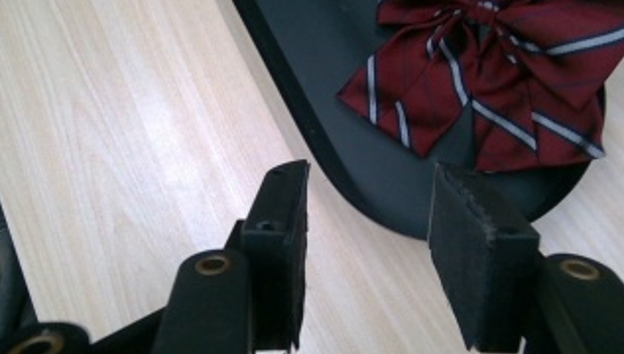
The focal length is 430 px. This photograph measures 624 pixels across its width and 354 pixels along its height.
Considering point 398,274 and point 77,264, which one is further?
point 77,264

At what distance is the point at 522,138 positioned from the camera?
216mm

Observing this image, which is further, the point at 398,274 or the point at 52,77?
the point at 52,77

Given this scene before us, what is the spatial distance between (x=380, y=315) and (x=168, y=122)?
0.571 ft

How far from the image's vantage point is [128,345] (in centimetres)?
6.4

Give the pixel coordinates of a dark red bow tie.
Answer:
(491,65)

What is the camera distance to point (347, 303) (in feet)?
0.776

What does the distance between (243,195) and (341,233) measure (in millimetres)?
63

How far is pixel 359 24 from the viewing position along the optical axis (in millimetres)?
262

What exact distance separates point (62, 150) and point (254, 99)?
13.2cm

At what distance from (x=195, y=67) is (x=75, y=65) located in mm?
87

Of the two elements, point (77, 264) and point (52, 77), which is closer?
point (77, 264)

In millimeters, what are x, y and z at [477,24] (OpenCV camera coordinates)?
(87, -80, 219)

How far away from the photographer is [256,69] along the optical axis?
0.271 m

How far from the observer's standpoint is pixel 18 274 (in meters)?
0.361

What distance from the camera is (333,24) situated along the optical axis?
26.5 cm

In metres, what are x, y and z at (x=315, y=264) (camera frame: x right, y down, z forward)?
(0.003, 0.049, 0.243)

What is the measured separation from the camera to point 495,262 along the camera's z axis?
0.226 feet
